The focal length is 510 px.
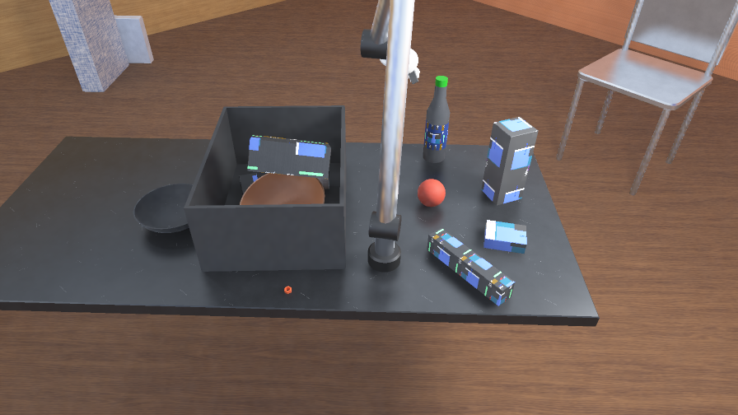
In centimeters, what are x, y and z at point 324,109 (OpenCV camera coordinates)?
(-11.2, -24.5, 128.0)

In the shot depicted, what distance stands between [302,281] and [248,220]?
172 millimetres

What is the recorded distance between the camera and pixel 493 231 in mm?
1132

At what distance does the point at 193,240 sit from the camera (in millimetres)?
1017

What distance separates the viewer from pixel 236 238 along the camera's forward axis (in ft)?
3.336

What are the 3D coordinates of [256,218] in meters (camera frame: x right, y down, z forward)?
(-0.216, 0.021, 0.986)

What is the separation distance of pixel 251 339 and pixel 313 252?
0.798m

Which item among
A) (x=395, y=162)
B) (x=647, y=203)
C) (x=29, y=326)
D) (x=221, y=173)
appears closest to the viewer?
(x=395, y=162)

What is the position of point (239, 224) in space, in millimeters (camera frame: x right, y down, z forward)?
(-251, 33, 994)

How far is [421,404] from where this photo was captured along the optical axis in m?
1.533

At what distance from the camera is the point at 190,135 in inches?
106.81

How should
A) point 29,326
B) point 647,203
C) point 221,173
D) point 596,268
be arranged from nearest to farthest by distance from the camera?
point 221,173 → point 29,326 → point 596,268 → point 647,203

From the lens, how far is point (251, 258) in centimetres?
105.2

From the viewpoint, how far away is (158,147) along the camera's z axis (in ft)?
4.726

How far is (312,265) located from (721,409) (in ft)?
4.388

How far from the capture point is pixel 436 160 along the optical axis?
1.387 m

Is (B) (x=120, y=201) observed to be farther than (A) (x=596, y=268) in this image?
No

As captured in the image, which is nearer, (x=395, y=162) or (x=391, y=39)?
(x=391, y=39)

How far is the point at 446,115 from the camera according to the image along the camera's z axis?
1.309 meters

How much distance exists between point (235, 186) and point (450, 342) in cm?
88.7

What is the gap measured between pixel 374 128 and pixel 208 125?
0.899m

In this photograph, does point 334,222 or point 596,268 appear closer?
point 334,222

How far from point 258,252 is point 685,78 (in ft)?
6.857
